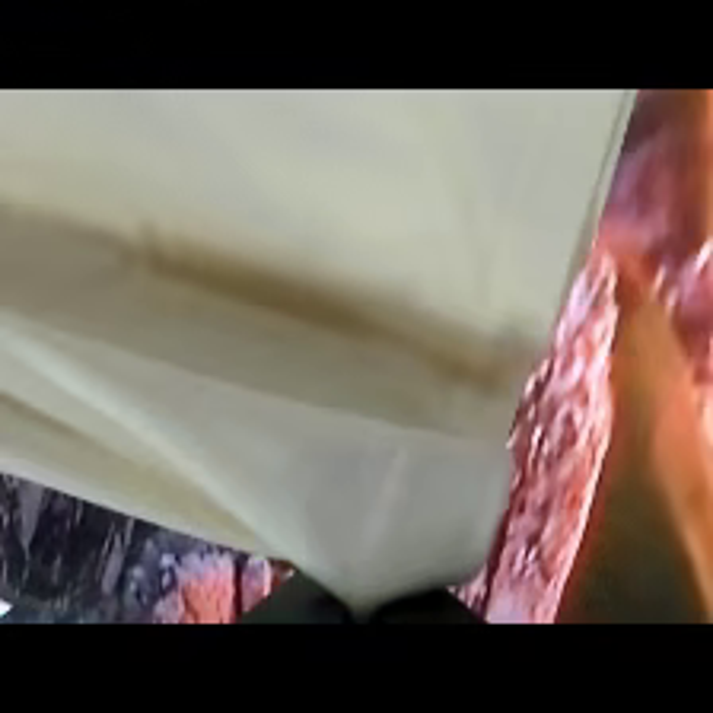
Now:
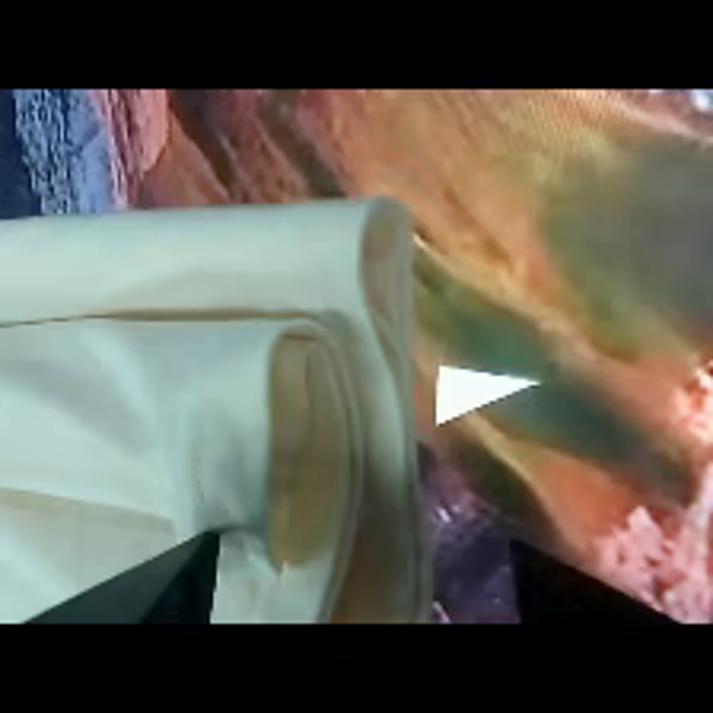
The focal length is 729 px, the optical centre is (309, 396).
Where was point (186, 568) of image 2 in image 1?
on the gripper
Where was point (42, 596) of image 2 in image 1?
[174, 121]
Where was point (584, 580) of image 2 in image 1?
on the gripper
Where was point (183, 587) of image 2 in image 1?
on the gripper
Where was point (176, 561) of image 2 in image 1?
on the gripper
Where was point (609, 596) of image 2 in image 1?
on the gripper
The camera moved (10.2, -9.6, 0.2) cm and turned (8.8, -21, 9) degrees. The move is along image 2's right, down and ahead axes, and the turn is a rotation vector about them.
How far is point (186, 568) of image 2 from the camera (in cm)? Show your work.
Match in image 1: it moves with the camera, so can't triangulate
Estimated depth ≈ 14.3 cm
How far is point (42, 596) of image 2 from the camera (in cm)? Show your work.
Match in image 1: (174, 121)
Lens distortion: small
With the camera's turn undone = (174, 121) rotated by (-8.8, 21, -9) degrees = (413, 248)
Parallax in x = 413 − 42 = 371 px
Pixels from centre = 413 − 309 = 104 px
Depth = (focal length × move right − pixels from centre × move ahead) / parallax = (729 × 10.2 − 104 × 0.2) / 371 = (7435.8 − 20.8) / 371 = 7415 / 371 = 20.0 cm
